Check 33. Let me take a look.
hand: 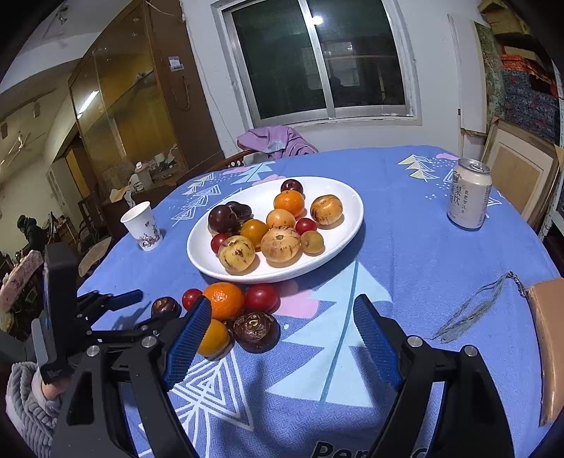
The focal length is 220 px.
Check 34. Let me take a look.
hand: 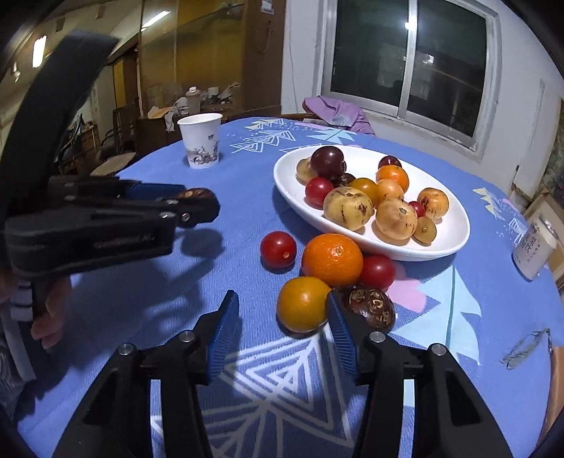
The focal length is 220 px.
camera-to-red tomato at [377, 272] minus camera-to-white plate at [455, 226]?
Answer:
Just about -5.2 centimeters.
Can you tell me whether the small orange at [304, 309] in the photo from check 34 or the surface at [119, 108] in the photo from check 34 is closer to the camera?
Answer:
The small orange at [304, 309] in the photo from check 34 is closer to the camera.
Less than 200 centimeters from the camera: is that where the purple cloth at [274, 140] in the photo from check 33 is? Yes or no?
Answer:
Yes
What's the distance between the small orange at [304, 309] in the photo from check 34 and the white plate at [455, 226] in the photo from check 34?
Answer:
Straight line: 22.4 centimeters.
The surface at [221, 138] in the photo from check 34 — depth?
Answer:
Around 44.4 centimeters.
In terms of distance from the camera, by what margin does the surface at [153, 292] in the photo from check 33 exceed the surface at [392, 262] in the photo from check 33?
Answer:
Just about 5.1 centimeters.
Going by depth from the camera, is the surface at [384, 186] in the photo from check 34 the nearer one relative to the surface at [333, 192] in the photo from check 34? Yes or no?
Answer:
No
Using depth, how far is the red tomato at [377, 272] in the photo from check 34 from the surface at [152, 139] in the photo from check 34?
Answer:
Estimated: 172.4 centimeters.
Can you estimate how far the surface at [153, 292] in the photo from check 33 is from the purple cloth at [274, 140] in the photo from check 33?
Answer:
101.0 centimeters
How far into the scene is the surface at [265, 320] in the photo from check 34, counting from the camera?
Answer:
Roughly 14.7 centimeters.
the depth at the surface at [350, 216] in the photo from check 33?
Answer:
That's 28.5 centimeters.
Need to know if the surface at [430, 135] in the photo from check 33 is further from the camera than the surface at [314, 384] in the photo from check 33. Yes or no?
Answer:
Yes
